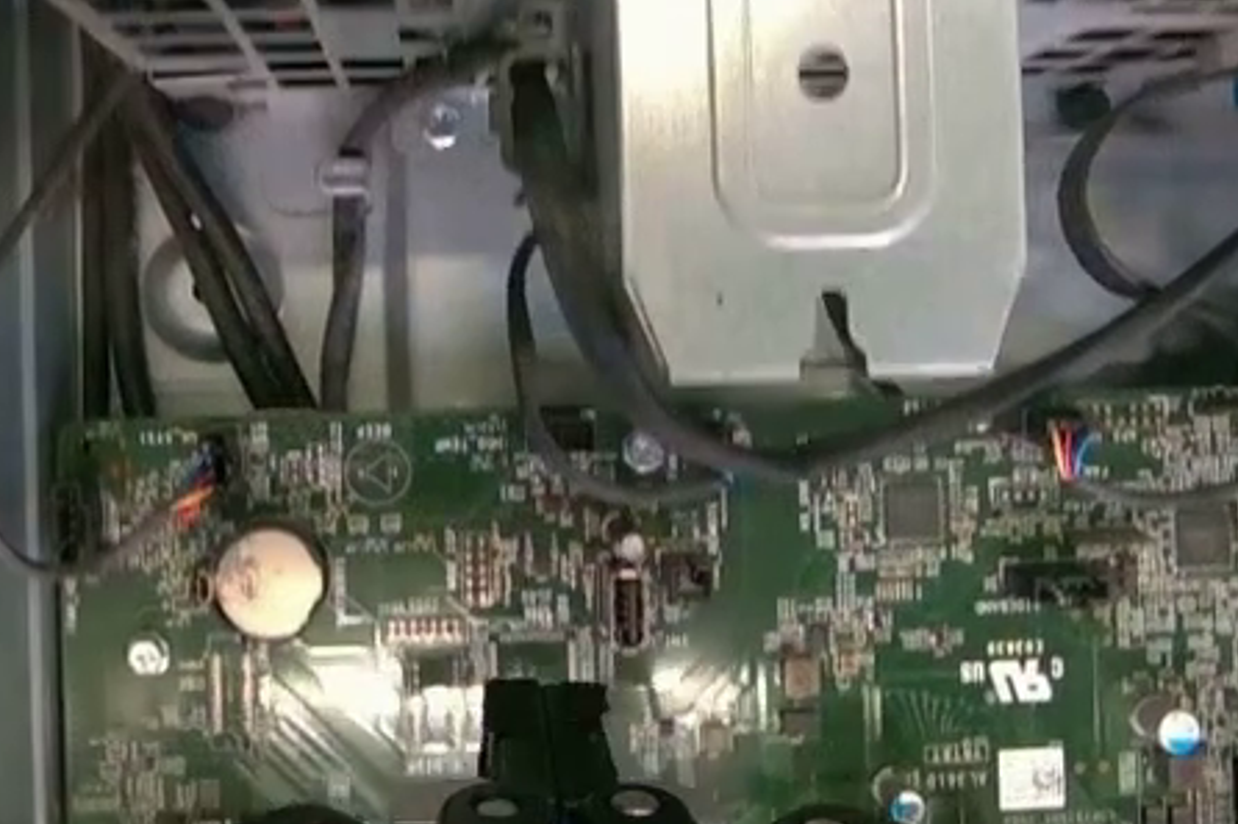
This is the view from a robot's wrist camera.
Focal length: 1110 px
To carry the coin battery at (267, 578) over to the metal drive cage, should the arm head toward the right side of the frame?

yes

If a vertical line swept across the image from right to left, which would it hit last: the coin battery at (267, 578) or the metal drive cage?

the coin battery

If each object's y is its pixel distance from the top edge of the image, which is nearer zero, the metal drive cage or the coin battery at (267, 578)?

the metal drive cage

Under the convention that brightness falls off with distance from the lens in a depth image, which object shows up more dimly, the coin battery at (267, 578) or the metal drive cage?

the coin battery

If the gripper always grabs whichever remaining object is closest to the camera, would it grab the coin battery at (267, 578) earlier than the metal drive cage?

no

